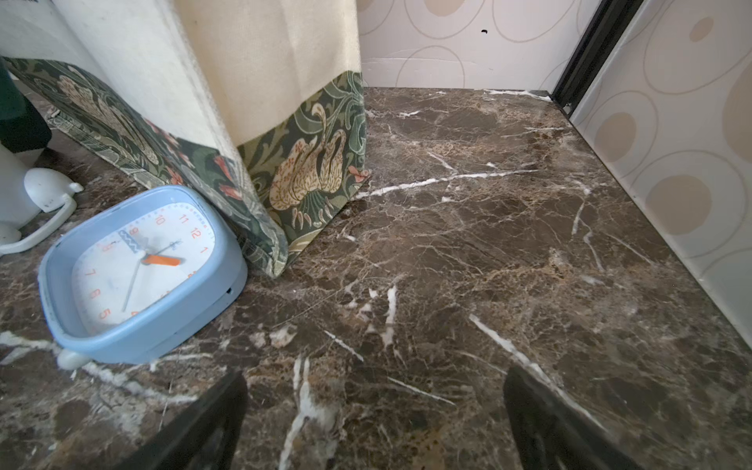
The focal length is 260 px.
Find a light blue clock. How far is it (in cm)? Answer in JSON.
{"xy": [139, 276], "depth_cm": 15.2}
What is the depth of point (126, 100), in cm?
13.9
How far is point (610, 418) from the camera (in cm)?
14.6
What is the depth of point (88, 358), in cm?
13.3
